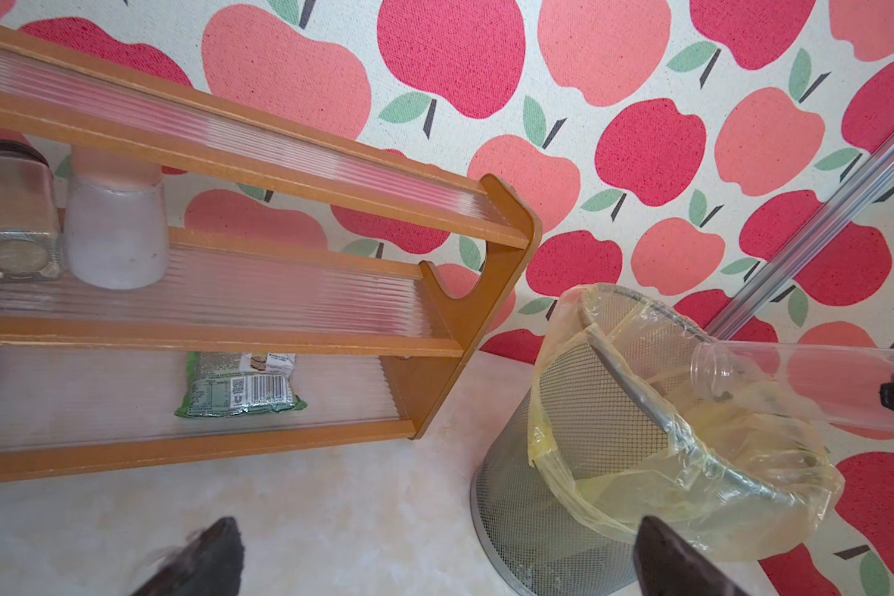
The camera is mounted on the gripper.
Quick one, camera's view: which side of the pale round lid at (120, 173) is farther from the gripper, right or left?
Left.
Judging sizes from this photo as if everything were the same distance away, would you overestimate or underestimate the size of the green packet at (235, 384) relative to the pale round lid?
Underestimate.
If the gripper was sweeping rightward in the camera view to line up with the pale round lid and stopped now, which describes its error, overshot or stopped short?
Overshot.
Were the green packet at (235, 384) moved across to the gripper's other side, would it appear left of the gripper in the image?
No.
